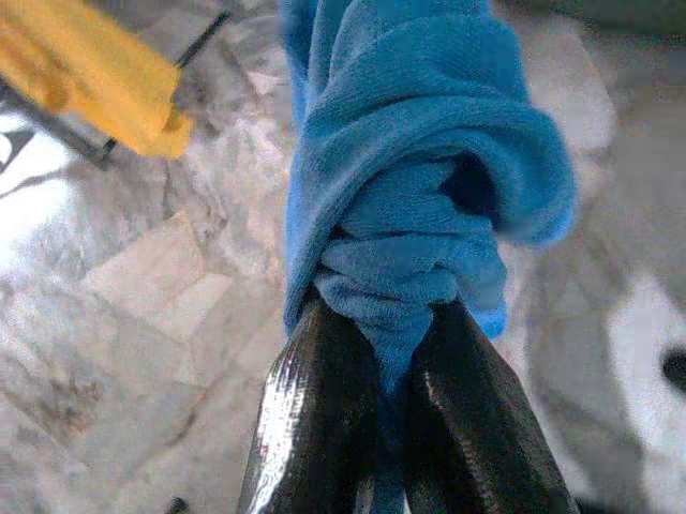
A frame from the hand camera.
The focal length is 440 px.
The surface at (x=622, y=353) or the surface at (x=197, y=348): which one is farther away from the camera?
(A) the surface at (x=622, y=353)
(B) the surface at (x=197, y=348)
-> (B) the surface at (x=197, y=348)
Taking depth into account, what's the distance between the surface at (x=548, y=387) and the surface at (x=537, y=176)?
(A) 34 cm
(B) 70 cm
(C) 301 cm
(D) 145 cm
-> (B) 70 cm
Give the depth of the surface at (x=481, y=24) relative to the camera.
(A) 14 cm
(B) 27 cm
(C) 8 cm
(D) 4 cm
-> (C) 8 cm
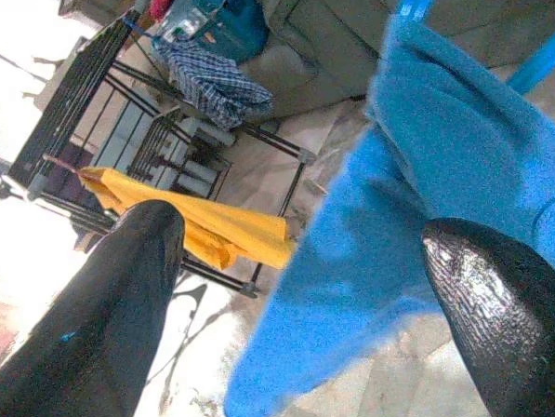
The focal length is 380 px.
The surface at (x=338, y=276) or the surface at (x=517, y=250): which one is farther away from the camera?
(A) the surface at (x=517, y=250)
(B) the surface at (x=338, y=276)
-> (B) the surface at (x=338, y=276)
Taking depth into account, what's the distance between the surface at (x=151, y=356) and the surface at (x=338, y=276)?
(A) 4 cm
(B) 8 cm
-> (B) 8 cm
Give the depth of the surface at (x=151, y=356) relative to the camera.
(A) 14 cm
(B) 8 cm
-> (B) 8 cm
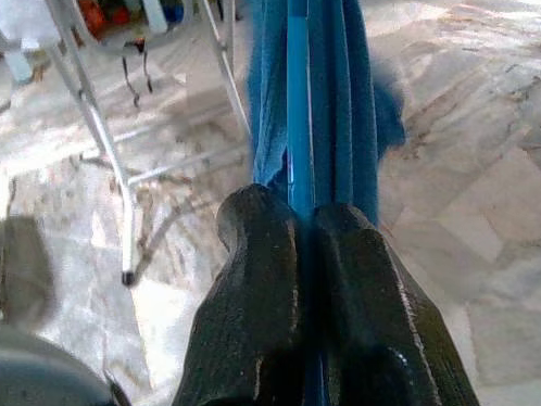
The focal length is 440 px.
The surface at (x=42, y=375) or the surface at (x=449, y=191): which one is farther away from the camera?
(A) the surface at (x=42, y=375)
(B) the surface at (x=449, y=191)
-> (B) the surface at (x=449, y=191)
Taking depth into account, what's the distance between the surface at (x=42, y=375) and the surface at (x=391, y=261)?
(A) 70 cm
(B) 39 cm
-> (B) 39 cm
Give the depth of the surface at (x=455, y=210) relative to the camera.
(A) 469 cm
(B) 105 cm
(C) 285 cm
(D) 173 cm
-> (B) 105 cm
